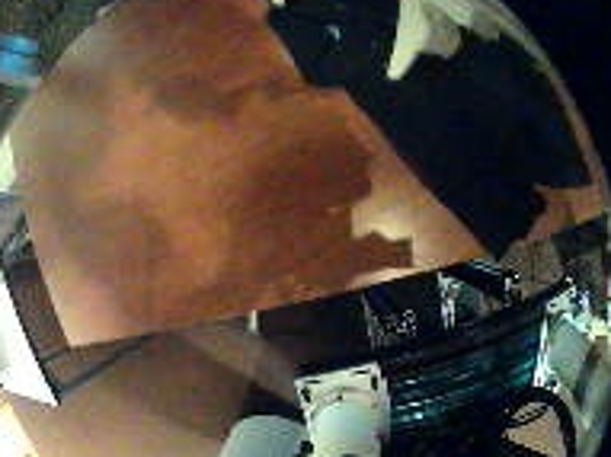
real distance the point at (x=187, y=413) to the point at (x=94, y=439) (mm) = 1613
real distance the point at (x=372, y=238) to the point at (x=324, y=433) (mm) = 252
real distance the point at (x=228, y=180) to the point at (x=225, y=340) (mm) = 980
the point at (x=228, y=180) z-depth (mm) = 284
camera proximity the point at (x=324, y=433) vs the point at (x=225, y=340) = point at (x=324, y=433)
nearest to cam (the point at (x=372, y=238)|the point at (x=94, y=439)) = point at (x=372, y=238)
